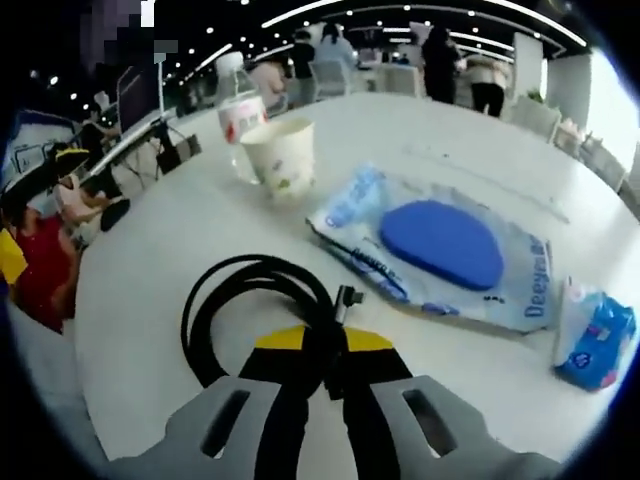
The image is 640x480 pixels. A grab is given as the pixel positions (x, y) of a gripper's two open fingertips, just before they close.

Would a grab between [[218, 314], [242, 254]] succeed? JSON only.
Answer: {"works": false, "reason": "slips"}

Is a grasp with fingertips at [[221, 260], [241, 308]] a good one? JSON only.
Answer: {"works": true}

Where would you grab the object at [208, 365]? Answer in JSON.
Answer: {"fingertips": [[222, 259], [242, 310]]}

